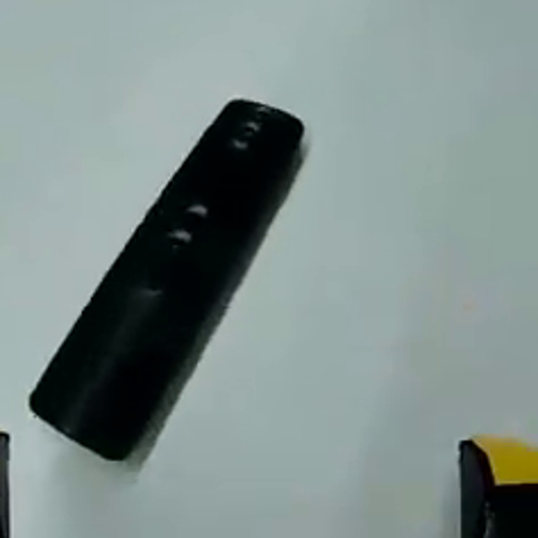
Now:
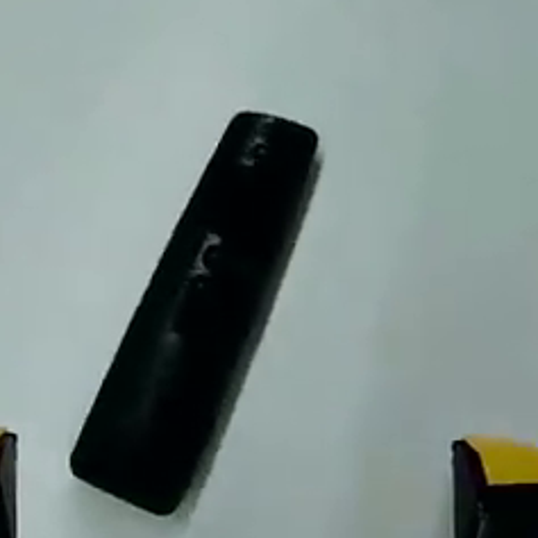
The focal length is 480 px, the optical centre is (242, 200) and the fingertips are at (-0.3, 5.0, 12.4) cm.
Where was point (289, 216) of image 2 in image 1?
[269, 195]
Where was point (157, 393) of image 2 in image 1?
[124, 344]
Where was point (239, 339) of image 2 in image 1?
[207, 301]
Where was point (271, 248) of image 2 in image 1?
[247, 221]
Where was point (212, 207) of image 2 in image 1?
[197, 180]
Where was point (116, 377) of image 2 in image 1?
[85, 326]
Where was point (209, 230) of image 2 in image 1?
[195, 201]
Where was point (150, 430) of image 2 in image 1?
[111, 376]
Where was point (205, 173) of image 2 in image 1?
[195, 150]
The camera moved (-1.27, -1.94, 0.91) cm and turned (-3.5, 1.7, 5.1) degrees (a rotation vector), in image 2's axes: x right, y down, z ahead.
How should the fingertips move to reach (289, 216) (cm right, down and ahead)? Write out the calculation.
Match in image 1: (269, 195)
Lens distortion: small
Without the rotation = (269, 195) rotated by (3.5, -1.7, -5.1) degrees = (253, 164)
Disparity in y = 164 - 216 = -52 px
Pixels from centre = 164 - 200 = -36 px
Depth = (focal length · move down - pixels from centre · move ahead) / disparity = (480 · (-1.94) - (-36) · 0.91) / (-52) = (-931.2 - (-32.76)) / (-52) = -898.44 / (-52) = 17.3 cm
Right of the camera = (x - centre x) · depth / focal length = (289 - 242) · 17.3 / 480 = 1.7 cm
Down from the camera = (y - centre y) · depth / focal length = (216 - 200) · 17.3 / 480 = 0.6 cm
From the fingertips = (right, down, depth) - fingertips = (1.7, 0.6, 17.3) - (-0.3, 5.0, 12.4) = (2.0, -4.4, 4.9) cm
Between the fingers? no
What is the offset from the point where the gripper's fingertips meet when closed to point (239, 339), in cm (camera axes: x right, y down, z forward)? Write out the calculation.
Match in image 1: (207, 301)
Lens distortion: small
Without the rotation = (207, 301) rotated by (3.5, -1.7, -5.1) degrees = (201, 274)
Disparity in y = 274 - 339 = -65 px
Pixels from centre = 274 - 200 = 74 px
Depth = (focal length · move down - pixels from centre · move ahead) / disparity = (480 · (-1.94) - 74 · 0.91) / (-65) = (-931.2 - 67.34) / (-65) = -998.54 / (-65) = 15.4 cm
Right of the camera = (x - centre x) · depth / focal length = (239 - 242) · 15.4 / 480 = -0.1 cm
Down from the camera = (y - centre y) · depth / focal length = (339 - 200) · 15.4 / 480 = 4.5 cm
From the fingertips = (right, down, depth) - fingertips = (-0.1, 4.5, 15.4) - (-0.3, 5.0, 12.4) = (0.2, -0.5, 3.0) cm
Between the fingers? no
